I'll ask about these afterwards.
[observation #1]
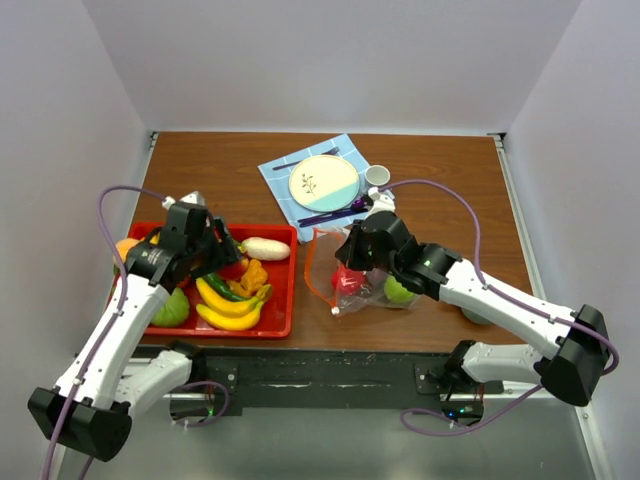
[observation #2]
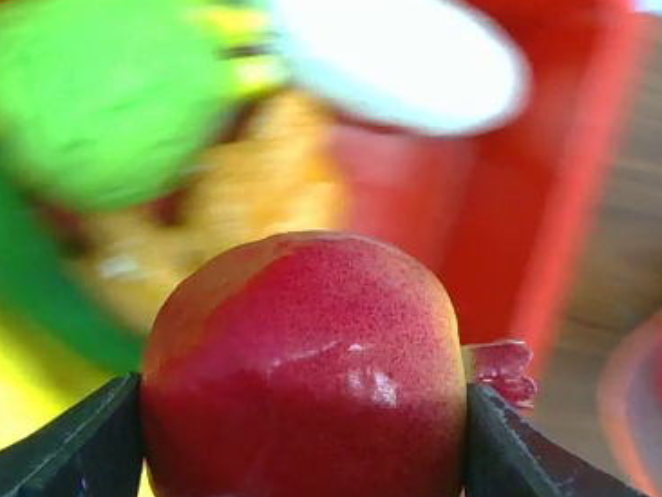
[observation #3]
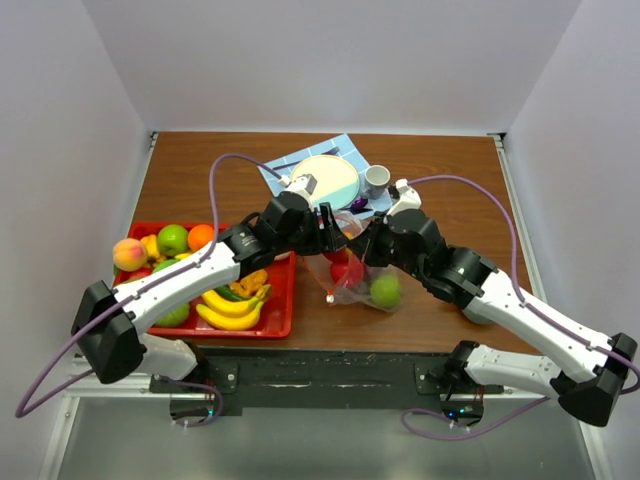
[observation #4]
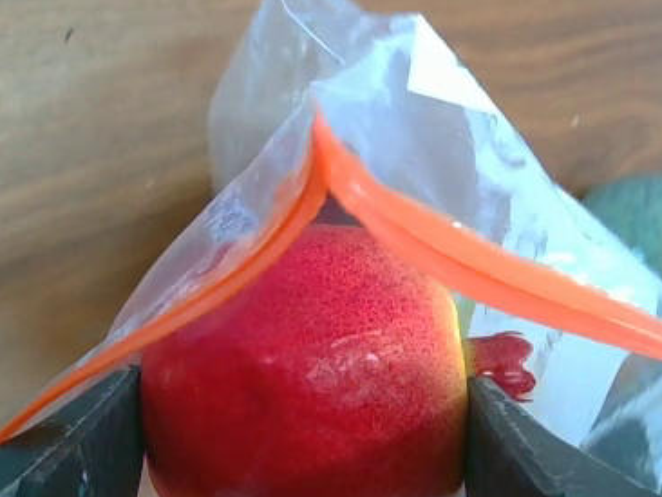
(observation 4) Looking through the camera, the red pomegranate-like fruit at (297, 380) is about 11.8 centimeters away.
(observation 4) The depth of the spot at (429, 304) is 13.2 centimeters.
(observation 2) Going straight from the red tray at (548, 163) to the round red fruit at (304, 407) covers 20.1 centimeters.
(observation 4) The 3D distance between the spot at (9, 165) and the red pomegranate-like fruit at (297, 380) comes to 21.2 centimeters.
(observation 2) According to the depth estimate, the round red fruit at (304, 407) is 11.3 centimeters from the camera.
